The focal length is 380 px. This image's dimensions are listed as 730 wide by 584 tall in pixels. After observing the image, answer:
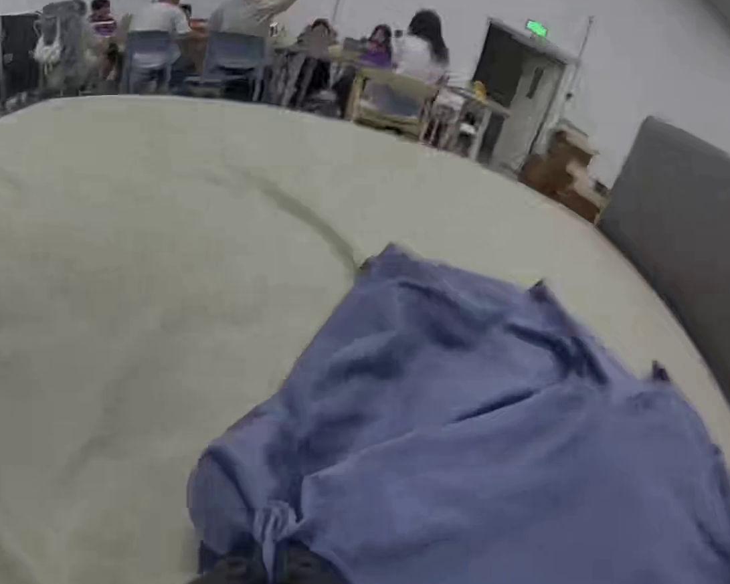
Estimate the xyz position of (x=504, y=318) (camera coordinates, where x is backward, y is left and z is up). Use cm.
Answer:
(-38.3, -14.5, -2.1)

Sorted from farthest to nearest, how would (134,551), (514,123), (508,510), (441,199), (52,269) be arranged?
1. (514,123)
2. (441,199)
3. (52,269)
4. (508,510)
5. (134,551)

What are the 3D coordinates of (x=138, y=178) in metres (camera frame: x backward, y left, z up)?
(-0.431, 0.281, 0.165)

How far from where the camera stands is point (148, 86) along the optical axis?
285.3 centimetres

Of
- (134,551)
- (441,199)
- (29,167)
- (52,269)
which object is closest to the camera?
(134,551)

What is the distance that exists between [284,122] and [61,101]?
77.3 cm

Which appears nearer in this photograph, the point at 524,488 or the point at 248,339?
the point at 524,488

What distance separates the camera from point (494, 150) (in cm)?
680.9

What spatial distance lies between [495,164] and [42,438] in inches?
255.63

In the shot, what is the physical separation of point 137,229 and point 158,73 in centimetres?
339.0

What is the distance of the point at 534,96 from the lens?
5.864m

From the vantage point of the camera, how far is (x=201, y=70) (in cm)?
279.1

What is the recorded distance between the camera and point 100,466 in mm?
145

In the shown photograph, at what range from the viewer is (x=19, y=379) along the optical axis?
161mm

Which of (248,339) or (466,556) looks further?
(248,339)

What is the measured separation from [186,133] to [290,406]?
0.663m

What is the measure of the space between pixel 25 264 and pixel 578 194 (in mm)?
5821

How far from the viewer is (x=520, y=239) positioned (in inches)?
27.46

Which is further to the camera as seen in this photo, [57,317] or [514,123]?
[514,123]

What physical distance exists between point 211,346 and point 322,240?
20.3cm

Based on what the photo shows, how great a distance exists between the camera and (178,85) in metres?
2.889

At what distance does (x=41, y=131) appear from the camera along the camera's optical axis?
1.893 feet

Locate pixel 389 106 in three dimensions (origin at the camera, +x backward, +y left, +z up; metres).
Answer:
(-2.615, -0.236, 1.340)
